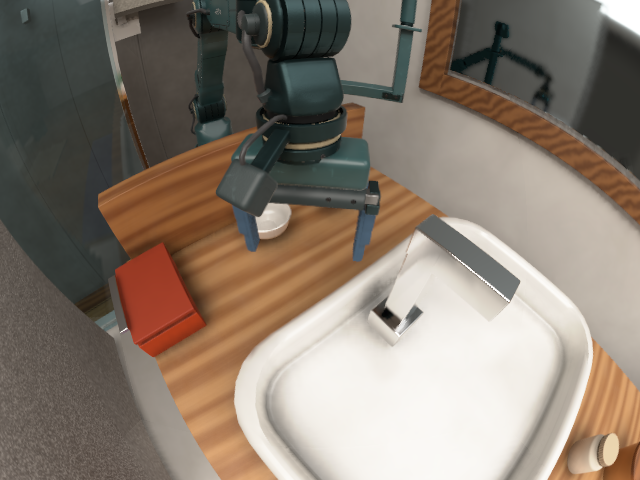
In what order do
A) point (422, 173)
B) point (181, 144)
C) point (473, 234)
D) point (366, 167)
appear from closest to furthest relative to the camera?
point (366, 167) → point (473, 234) → point (422, 173) → point (181, 144)

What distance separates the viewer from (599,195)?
1.509ft

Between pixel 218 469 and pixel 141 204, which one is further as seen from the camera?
pixel 141 204

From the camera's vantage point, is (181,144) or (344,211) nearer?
(344,211)

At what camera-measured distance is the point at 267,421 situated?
0.272 meters

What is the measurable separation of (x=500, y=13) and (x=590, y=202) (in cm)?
62.4

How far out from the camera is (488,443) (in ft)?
0.826

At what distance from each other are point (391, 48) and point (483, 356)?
104.2cm

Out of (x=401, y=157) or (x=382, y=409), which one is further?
(x=401, y=157)

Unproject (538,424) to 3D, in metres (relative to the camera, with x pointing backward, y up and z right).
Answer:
(-0.250, -0.303, 0.359)

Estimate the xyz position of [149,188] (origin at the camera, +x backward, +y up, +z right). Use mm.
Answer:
(-404, 93, -309)

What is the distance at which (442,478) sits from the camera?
0.227 meters

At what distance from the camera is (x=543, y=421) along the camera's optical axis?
0.245 meters

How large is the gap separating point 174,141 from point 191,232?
951 mm

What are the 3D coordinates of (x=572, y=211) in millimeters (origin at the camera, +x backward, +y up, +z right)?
(-561, 90, 798)

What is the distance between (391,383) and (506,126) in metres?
0.812

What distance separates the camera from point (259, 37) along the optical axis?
127mm

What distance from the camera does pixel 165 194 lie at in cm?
43.4

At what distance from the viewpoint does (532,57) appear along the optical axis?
1.458 feet

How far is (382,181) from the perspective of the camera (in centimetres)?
72.4

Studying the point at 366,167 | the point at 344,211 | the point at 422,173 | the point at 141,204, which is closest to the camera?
the point at 366,167

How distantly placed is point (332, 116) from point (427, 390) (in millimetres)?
375

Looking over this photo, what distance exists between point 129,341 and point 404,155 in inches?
66.95
